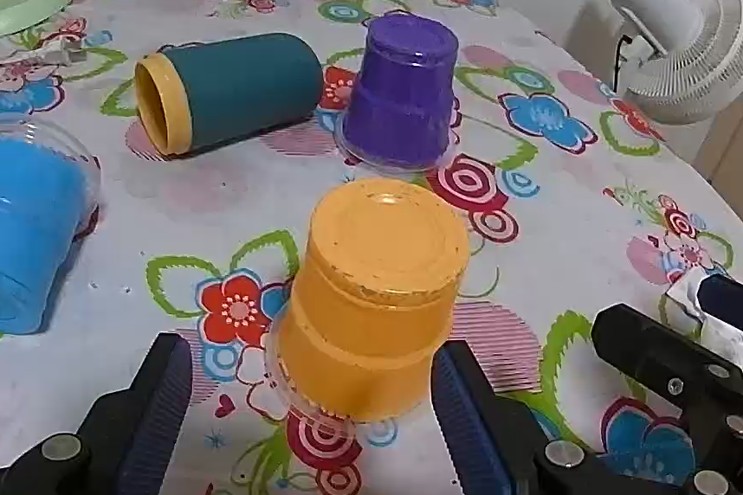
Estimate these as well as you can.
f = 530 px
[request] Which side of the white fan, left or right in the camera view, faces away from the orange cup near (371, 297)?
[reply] right
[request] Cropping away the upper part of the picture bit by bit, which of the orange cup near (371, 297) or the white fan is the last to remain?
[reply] the orange cup
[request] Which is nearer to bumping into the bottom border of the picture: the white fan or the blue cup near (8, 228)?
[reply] the blue cup
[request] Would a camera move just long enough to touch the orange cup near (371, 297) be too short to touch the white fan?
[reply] yes
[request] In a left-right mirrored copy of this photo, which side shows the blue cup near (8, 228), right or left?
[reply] right
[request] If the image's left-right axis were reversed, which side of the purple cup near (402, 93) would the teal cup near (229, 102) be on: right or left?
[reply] right
